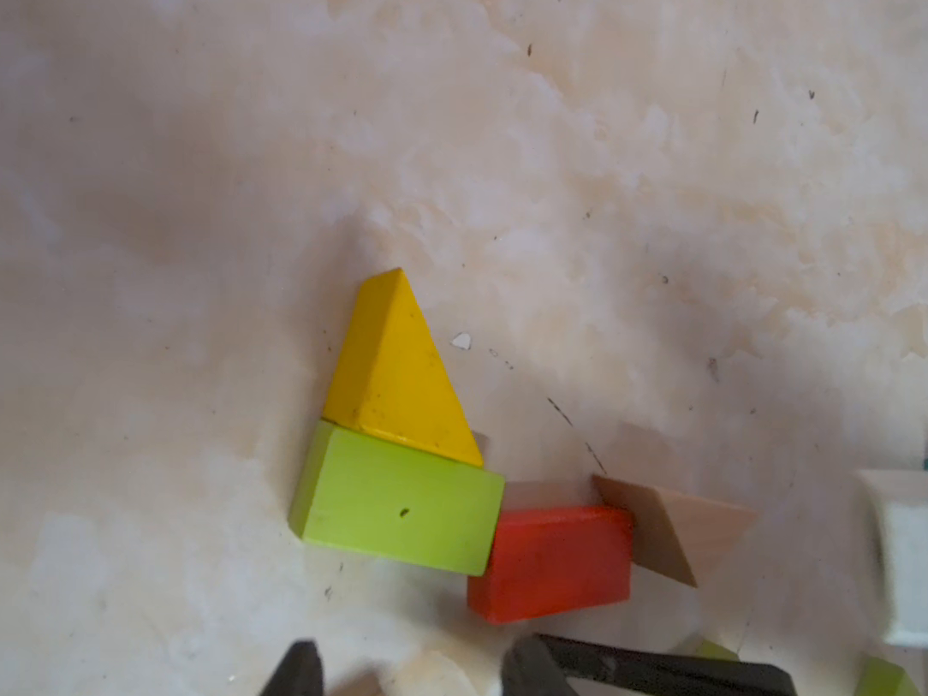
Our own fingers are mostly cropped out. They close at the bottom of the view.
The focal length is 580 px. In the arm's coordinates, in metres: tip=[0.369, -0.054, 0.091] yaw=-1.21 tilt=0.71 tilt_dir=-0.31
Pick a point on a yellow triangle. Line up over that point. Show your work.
Yellow triangle: at (393, 372)
Spot straight below the gripper: (281, 557)
Error right in the image ~ 0.020 m
Error up in the image ~ 0.048 m
Image right, in the arm's axes = (cos(yaw), sin(yaw)) = (cos(-1.21), sin(-1.21)) = (0.353, -0.936)
Image up, in the arm's axes = (-sin(yaw), cos(yaw)) = (0.936, 0.353)
Move = error right * image right + error up * image up = 0.020 * (0.353, -0.936) + 0.048 * (0.936, 0.353) = (0.052, -0.002) m
Goal = tip + move = (0.369, -0.054) + (0.052, -0.002) = (0.421, -0.056) m
Length of the move = sqrt(0.052**2 + (-0.002)**2) = 0.052 m
Lined up before the move (within 0.02 m)? 0.052 >= 0.02, so no
